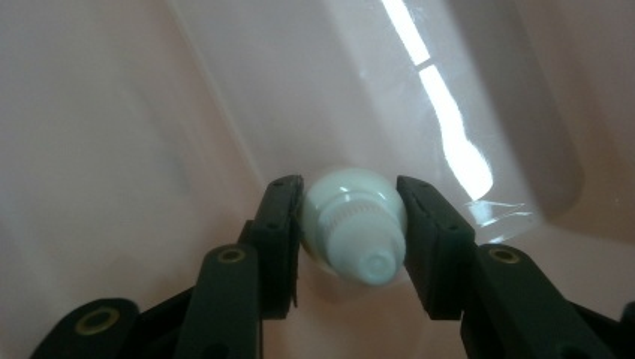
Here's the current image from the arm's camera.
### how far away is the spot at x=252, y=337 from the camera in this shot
approximately 5.0 centimeters

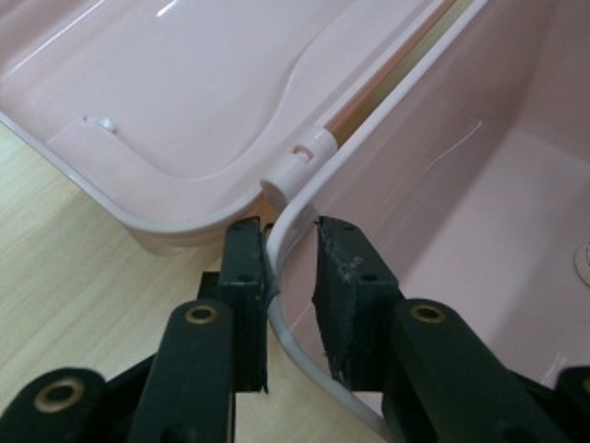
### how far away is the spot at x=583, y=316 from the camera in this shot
approximately 21.1 centimeters

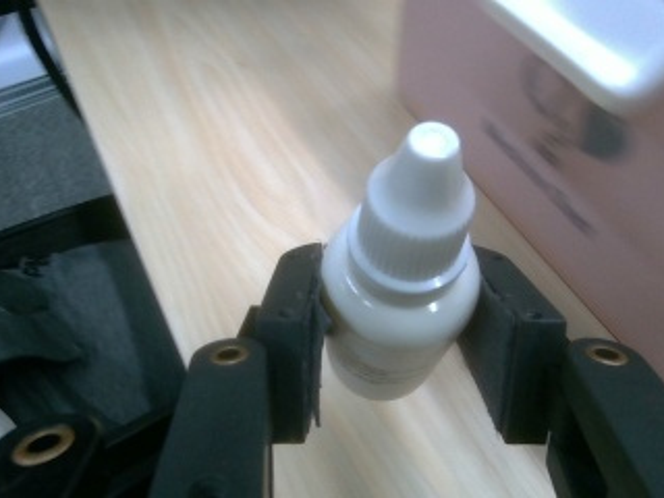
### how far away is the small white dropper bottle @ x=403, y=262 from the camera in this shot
approximately 7.1 centimeters

